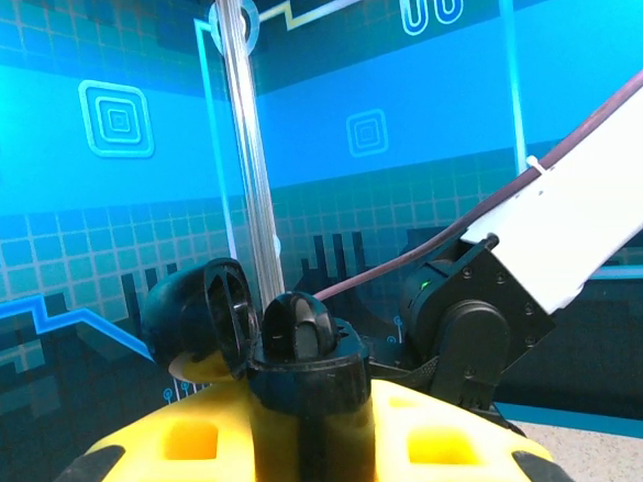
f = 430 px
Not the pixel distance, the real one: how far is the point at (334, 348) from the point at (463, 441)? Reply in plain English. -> About 24 millimetres.
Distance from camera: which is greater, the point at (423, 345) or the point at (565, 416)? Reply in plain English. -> the point at (565, 416)
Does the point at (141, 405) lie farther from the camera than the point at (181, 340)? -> yes
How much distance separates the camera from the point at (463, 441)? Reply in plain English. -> 66 millimetres, roughly.
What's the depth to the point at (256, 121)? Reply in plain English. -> About 876 millimetres.
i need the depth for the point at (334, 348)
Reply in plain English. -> Maybe 71 millimetres.
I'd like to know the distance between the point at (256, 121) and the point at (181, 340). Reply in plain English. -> It's about 851 millimetres.
